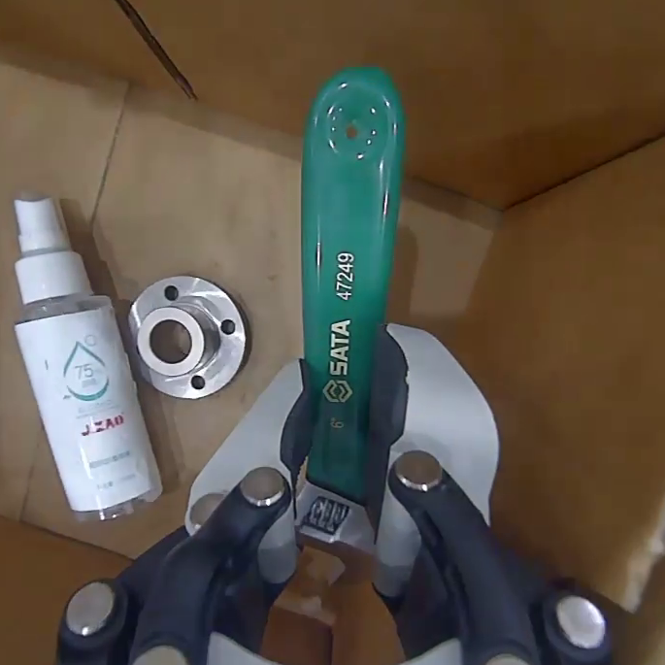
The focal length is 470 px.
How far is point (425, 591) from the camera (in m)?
0.081
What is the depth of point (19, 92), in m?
0.199
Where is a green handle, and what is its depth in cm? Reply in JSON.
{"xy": [351, 141], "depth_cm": 9.9}
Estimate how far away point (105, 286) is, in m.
0.214
